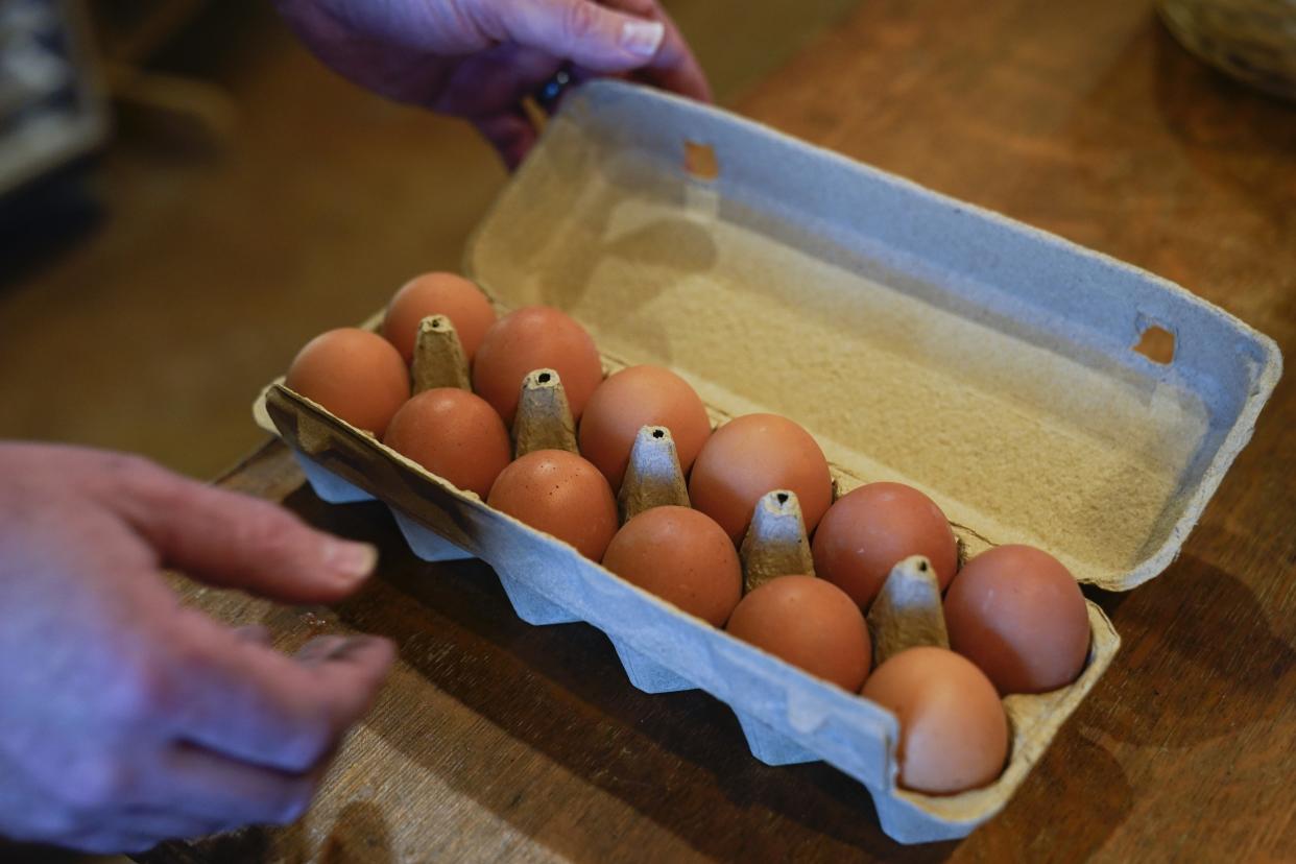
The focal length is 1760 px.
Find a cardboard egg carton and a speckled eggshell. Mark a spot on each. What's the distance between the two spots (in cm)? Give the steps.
Cardboard egg carton: at (855, 370), depth ≈ 62.4 cm
Speckled eggshell: at (1018, 620), depth ≈ 50.0 cm
Difference in the image plane ≈ 8.2 cm
Depth difference = 62.4 - 50.0 = 12.4 cm
Straight-line distance = √(difference in the image plane² + depth difference²) = √(8.2² + 12.4²) = 14.9 cm
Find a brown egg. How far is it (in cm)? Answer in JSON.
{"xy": [941, 720], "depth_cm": 47.5}
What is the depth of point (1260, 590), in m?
0.56
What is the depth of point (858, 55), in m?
0.80
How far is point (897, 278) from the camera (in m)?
0.64
